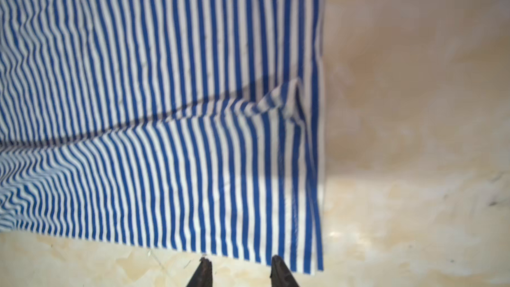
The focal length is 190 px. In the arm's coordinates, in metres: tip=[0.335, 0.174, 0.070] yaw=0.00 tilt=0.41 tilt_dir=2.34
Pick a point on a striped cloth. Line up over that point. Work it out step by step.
Striped cloth: pixel (152, 129)
Going straight down, the gripper lands at: (260, 214)
Offset right in the picture ~ -0.091 m
Offset up in the picture ~ 0.062 m
Picture right, in the arm's axes = (cos(yaw), sin(yaw)) = (cos(0.00), sin(0.00)) = (1.000, 0.000)
Picture up, in the arm's axes = (-sin(yaw), cos(yaw)) = (0.000, 1.000)
Move = offset right * picture right + offset up * picture up = -0.091 * (1.000, 0.000) + 0.062 * (0.000, 1.000) = (-0.091, 0.062) m
Target = tip + move = (0.335, 0.174) + (-0.091, 0.062) = (0.244, 0.236) m
Distance to move = sqrt((-0.091)**2 + 0.062**2) = 0.110 m
Lined up already (within 0.02 m)? 0.110 >= 0.02, so no
